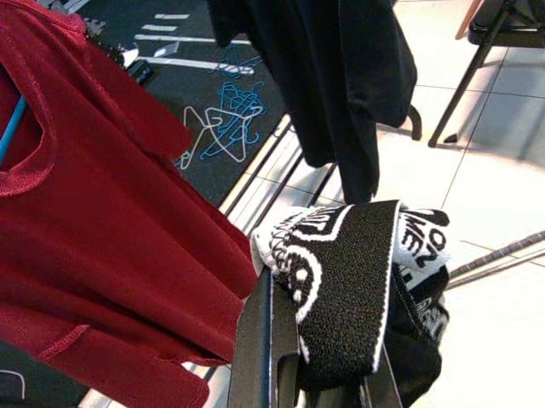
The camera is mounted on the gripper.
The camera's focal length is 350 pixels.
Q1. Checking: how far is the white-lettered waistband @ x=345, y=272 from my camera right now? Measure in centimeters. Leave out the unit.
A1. 7.2

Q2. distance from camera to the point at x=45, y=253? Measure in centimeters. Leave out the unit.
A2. 29.0

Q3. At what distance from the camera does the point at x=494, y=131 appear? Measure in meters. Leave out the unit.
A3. 1.063

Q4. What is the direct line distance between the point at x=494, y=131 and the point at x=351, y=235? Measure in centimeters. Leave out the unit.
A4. 120.7

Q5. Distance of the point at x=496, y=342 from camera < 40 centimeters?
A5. No

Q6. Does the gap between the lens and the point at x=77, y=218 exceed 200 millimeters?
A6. Yes

